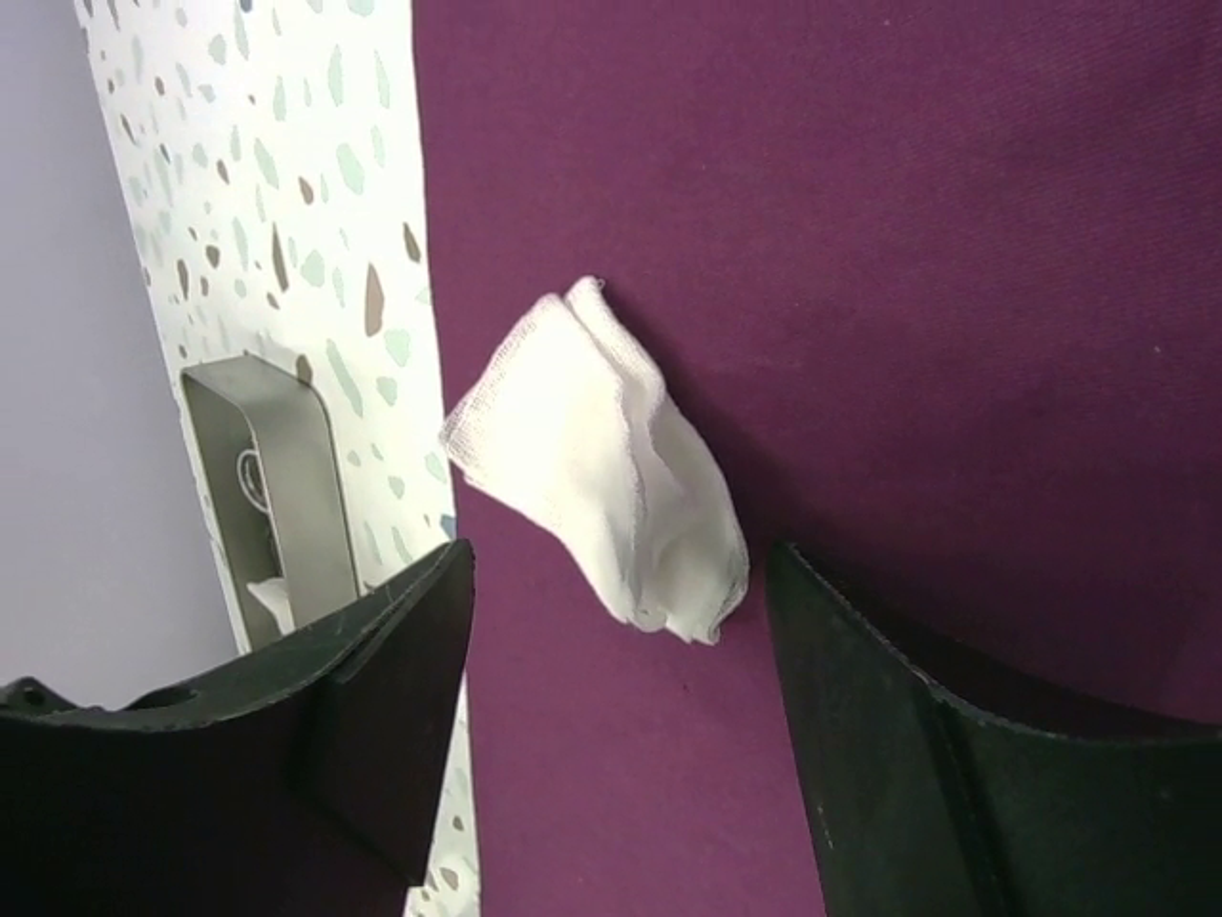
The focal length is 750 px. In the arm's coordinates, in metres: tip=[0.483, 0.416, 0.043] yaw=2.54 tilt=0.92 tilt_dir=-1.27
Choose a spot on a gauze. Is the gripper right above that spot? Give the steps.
Gauze: at (602, 467)
Spot straight below the gripper: (621, 559)
Error right in the picture ~ -0.009 m
Error up in the picture ~ 0.017 m
Picture right, in the arm's axes = (cos(yaw), sin(yaw)) = (cos(2.54), sin(2.54)) = (-0.824, 0.566)
Picture up, in the arm's axes = (-sin(yaw), cos(yaw)) = (-0.566, -0.824)
Move = error right * picture right + error up * picture up = -0.009 * (-0.824, 0.566) + 0.017 * (-0.566, -0.824) = (-0.002, -0.019) m
New position = tip + move = (0.483, 0.416) + (-0.002, -0.019) = (0.481, 0.397) m
Distance to move = sqrt((-0.002)**2 + (-0.019)**2) = 0.019 m
Lined up (within 0.02 m)? 0.019 < 0.02, so yes
